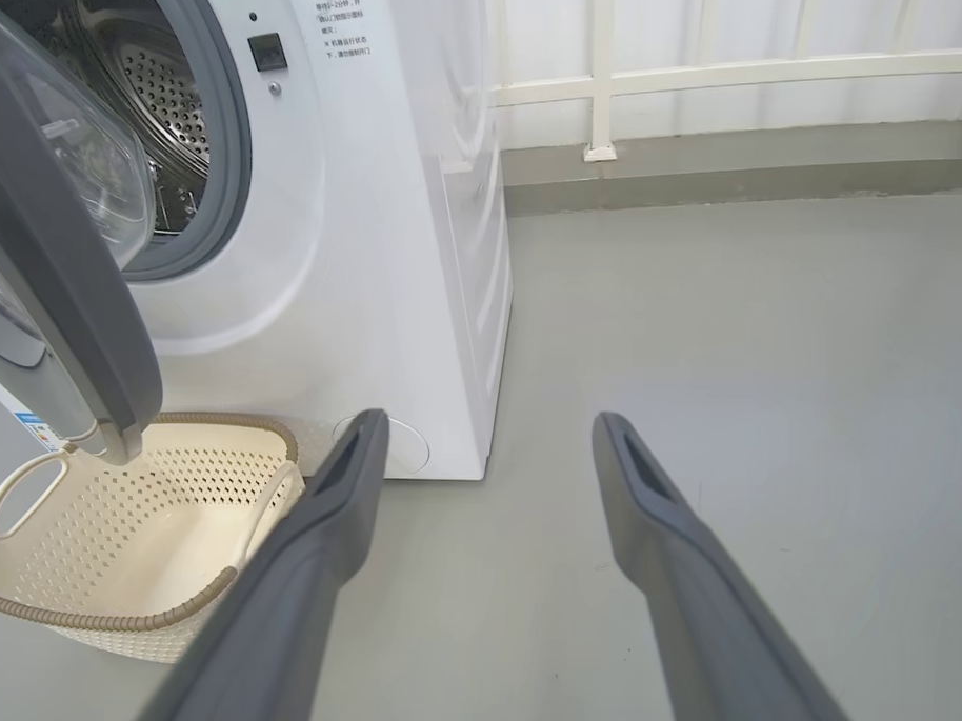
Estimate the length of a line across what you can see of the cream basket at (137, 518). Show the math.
True size ≈ 23.2 cm
Edges: (90, 645), (176, 414)
Size in the image = √((176 - 90)² + (645 - 414)²) = 246 px
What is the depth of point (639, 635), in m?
0.432
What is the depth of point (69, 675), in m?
0.472
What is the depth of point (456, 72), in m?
0.447
